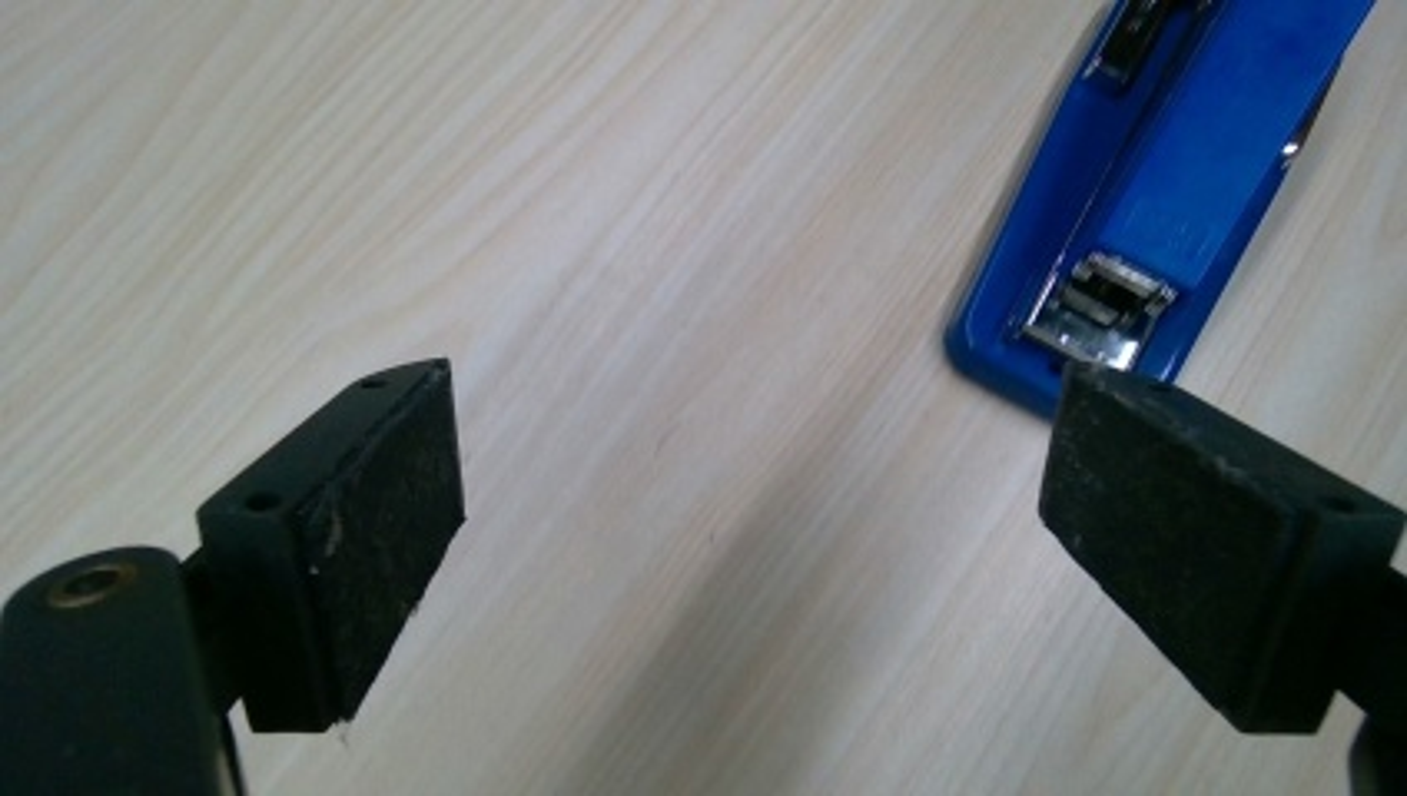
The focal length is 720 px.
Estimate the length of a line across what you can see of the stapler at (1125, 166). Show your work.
Real size ≈ 5.5 cm
Endpoints: (1048, 127), (1252, 231)
Size in pixels = √((1252 - 1048)² + (231 - 127)²) = 229 px
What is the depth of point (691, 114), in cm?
20.4
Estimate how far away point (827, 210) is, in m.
0.19
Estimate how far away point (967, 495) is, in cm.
17.0
